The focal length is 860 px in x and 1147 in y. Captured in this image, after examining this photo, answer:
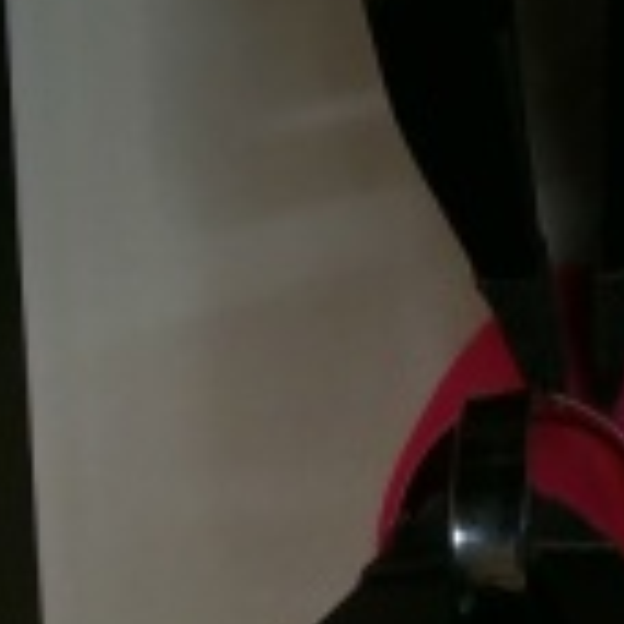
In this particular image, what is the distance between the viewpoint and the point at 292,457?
215 millimetres

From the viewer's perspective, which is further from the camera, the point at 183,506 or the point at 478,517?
the point at 183,506

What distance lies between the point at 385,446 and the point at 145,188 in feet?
0.276

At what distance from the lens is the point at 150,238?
23.6cm

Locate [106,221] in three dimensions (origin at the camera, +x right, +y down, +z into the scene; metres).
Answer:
(-0.054, -0.017, 0.242)

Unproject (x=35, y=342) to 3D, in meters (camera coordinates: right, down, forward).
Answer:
(-0.074, 0.007, 0.246)

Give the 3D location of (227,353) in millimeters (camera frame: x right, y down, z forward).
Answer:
(-21, 8, 225)

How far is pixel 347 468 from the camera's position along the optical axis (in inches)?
8.24

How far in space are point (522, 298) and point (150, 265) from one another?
10.3cm

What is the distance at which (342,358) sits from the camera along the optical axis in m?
0.213

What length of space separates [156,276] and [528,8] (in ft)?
0.353

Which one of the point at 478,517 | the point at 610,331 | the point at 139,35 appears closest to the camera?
the point at 478,517

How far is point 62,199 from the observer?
0.247 m

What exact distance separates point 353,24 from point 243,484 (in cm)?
9.1

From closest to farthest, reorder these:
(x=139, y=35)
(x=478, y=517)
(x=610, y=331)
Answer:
(x=478, y=517) → (x=610, y=331) → (x=139, y=35)

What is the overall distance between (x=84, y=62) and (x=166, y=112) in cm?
2.8

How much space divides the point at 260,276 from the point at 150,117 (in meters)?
0.046

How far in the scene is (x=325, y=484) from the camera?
21.1 centimetres

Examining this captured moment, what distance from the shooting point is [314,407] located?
214 mm

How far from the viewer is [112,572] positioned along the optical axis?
0.755ft

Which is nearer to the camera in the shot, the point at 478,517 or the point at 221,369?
the point at 478,517

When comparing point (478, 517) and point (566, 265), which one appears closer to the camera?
point (478, 517)

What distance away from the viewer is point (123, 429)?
233 millimetres
